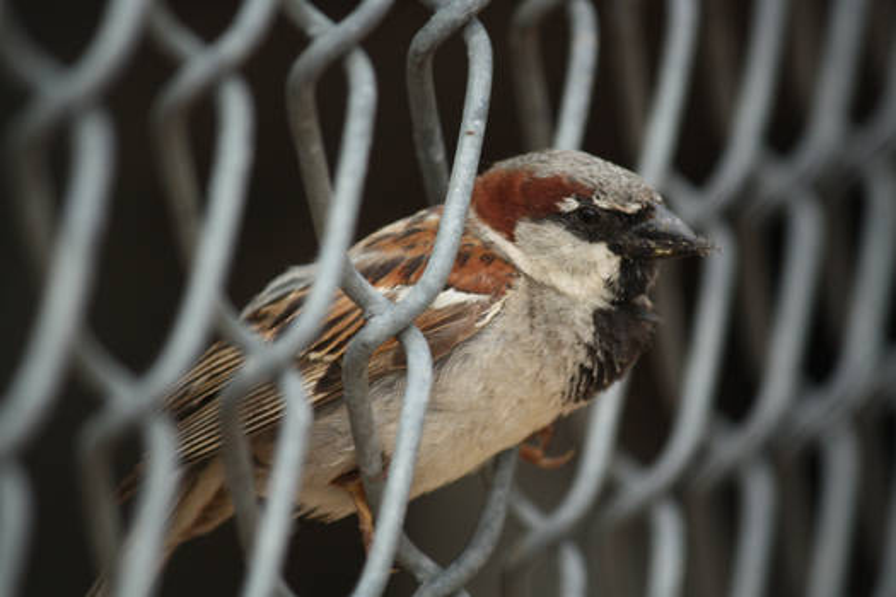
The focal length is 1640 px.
If you measured from the camera, would the house sparrow or the point at 127,23 be closer?
=> point at 127,23
Need the closer of the point at 470,137 and the point at 471,365 to the camera.
=> point at 470,137
What is the direct line distance between the house sparrow at 478,335 and the point at 799,203 in mm? Number only.
=> 85
How far away does the point at 799,203 sit from the point where this was shot in mm? Number only.
=> 289
